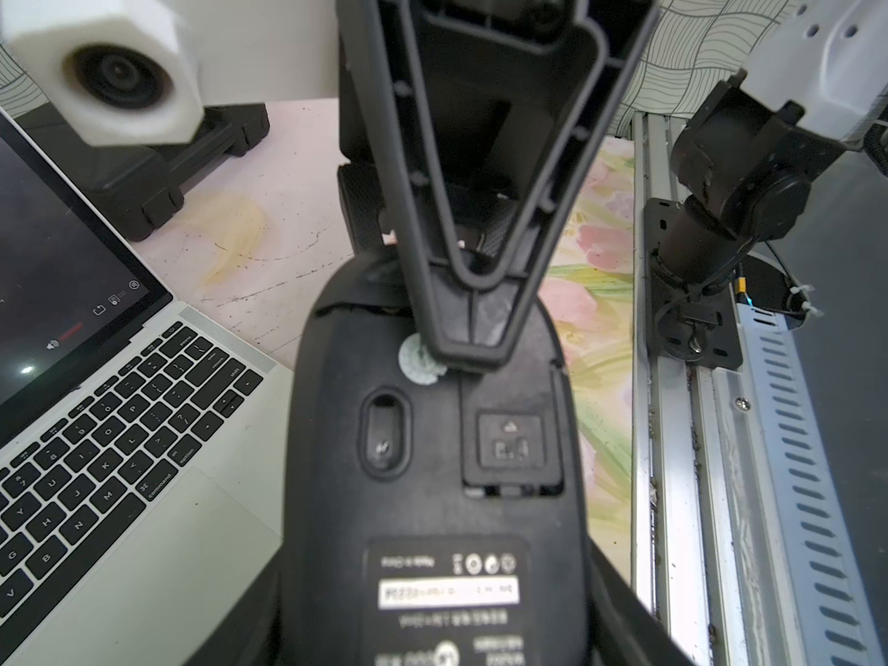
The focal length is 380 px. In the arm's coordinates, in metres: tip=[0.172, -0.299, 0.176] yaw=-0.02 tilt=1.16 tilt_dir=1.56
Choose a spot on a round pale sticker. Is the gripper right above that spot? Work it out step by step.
Round pale sticker: pixel (418, 358)
Where the gripper would land: (434, 537)
Gap right in the image ≈ -0.001 m
Gap up in the image ≈ 0.021 m
Image right, in the arm's axes = (cos(yaw), sin(yaw)) = (cos(-0.02), sin(-0.02)) = (1.000, -0.020)
Image up, in the arm's axes = (-sin(yaw), cos(yaw)) = (0.020, 1.000)
Move = gap right × image right + gap up × image up = -0.001 × (1.000, -0.020) + 0.021 × (0.020, 1.000) = (-0.001, 0.021) m
New position = tip + move = (0.172, -0.299) + (-0.001, 0.021) = (0.171, -0.278) m
Distance to move = √((-0.001)² + 0.021²) = 0.021 m
Lined up (within 0.02 m)? 0.021 ≥ 0.02, so no
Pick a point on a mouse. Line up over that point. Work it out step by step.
Mouse: pixel (425, 462)
Where the gripper would land: (434, 537)
Gap right in the image ≈ 0.000 m
Gap up in the image ≈ 0.004 m
Image right, in the arm's axes = (cos(yaw), sin(yaw)) = (cos(-0.02), sin(-0.02)) = (1.000, -0.020)
Image up, in the arm's axes = (-sin(yaw), cos(yaw)) = (0.020, 1.000)
Move = gap right × image right + gap up × image up = 0.000 × (1.000, -0.020) + 0.004 × (0.020, 1.000) = (0.000, 0.004) m
New position = tip + move = (0.172, -0.299) + (0.000, 0.004) = (0.172, -0.295) m
Distance to move = √(0.000² + 0.004²) = 0.004 m
Lined up already (within 0.02 m)? 0.004 < 0.02, so yes
